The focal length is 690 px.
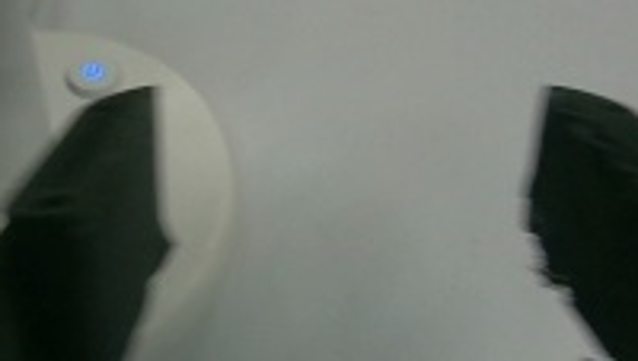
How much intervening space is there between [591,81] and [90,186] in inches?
10.02

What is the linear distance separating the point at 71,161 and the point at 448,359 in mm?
154

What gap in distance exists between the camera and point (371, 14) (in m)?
0.289

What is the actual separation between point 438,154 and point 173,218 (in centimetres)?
10.6

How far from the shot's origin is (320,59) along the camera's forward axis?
0.270m

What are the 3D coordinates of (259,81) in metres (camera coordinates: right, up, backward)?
(-0.022, 0.037, -0.258)

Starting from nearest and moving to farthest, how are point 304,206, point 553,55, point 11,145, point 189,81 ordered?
1. point 11,145
2. point 304,206
3. point 189,81
4. point 553,55

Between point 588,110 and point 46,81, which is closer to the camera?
point 588,110

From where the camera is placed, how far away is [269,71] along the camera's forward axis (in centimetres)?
26.1

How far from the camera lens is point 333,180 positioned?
0.239 metres

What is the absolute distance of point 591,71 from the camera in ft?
0.953

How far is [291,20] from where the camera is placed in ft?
0.915

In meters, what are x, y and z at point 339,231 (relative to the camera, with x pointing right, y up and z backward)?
(0.006, -0.016, -0.228)

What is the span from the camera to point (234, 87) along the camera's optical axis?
25.4 centimetres

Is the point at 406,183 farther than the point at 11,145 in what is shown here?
Yes

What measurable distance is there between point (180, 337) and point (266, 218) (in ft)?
0.159

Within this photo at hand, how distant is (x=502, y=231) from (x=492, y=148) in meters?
0.035

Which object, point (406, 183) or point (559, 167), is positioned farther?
point (406, 183)

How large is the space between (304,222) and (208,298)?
4.0cm

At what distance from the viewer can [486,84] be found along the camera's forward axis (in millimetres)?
276

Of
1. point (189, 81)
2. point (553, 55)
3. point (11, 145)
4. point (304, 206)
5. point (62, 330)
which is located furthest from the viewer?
point (553, 55)

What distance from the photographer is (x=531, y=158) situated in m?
0.257

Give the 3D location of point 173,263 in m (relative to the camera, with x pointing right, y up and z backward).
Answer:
(-0.038, -0.021, -0.181)
